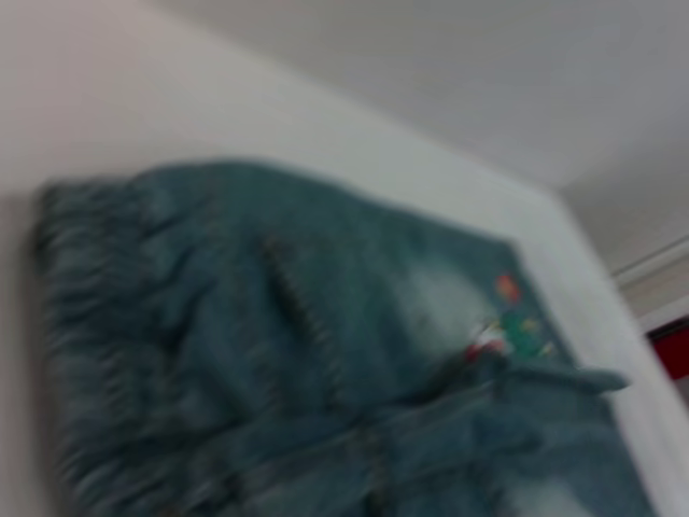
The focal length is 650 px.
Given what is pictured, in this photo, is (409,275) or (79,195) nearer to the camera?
(79,195)

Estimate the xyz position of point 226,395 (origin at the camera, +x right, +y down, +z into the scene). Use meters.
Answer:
(-0.040, 0.049, 0.240)

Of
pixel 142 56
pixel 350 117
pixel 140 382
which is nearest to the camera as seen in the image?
pixel 140 382

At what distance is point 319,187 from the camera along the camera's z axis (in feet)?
1.249

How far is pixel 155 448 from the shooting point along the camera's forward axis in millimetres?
203

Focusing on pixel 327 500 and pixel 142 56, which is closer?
pixel 327 500

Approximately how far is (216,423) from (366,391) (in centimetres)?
10.4

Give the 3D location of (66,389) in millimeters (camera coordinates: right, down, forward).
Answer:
(-81, 38, 198)

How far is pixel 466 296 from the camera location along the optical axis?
18.79 inches

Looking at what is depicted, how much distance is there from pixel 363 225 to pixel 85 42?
0.598 ft

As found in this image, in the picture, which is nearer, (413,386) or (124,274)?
(124,274)

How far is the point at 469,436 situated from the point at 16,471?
201 mm

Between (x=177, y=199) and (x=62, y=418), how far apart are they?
0.105 m

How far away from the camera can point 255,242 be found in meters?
0.311

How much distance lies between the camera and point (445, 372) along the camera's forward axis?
395 millimetres

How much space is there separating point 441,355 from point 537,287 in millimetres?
234

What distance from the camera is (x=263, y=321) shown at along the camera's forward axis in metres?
0.288

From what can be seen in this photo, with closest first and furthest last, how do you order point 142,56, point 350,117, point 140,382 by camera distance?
point 140,382, point 142,56, point 350,117

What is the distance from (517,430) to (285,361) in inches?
5.75

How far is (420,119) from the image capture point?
589mm

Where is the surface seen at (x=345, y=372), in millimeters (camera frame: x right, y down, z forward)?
(4, 52, 310)

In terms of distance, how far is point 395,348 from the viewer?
36.6 cm

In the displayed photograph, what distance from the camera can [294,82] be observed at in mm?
460
